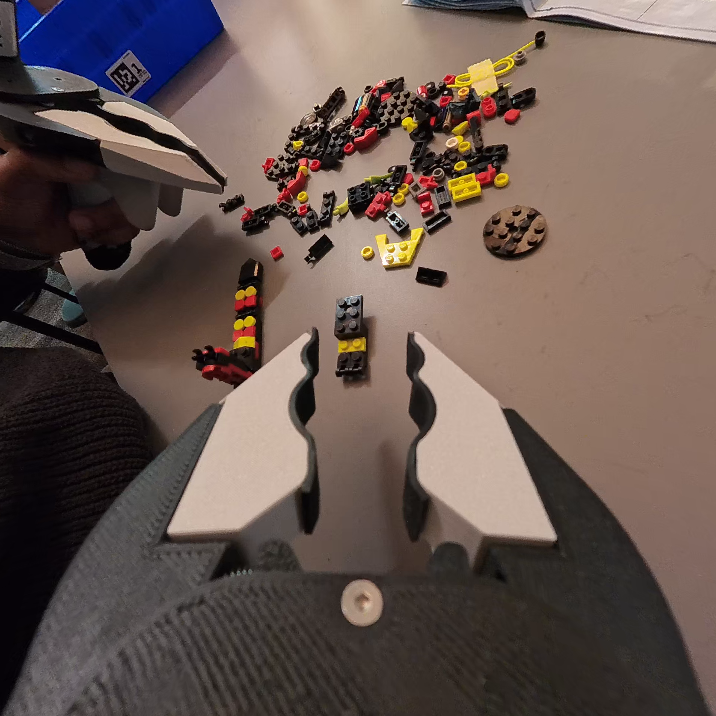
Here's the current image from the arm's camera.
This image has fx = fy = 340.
Question: Find the distance between the spot at pixel 58,493 and the camera.
A) 8 cm B) 18 cm C) 12 cm
Answer: B) 18 cm

Question: Check if the spot at pixel 56,105 is closer to camera than the spot at pixel 8,486.
A) No B) Yes
Answer: A) No

Question: The spot at pixel 572,337 is how far from the camera?
A) 8 cm B) 2 cm C) 4 cm D) 16 cm
Answer: D) 16 cm

Question: distance from camera to the spot at pixel 241,103?
A) 36 cm B) 20 cm
Answer: A) 36 cm

Question: Looking at this photo, would you say the spot at pixel 141,316 is nearer to the camera than the spot at pixel 591,430?
A) No B) Yes
Answer: A) No

Question: How far would I have to move to get from the spot at pixel 58,493 to the spot at pixel 591,430 in a straight line?
A) 56 cm B) 26 cm C) 82 cm D) 38 cm
Answer: B) 26 cm

Question: How far apart, point to point, are the spot at pixel 572,337 and the spot at pixel 141,316?
A) 21 cm B) 31 cm
Answer: B) 31 cm

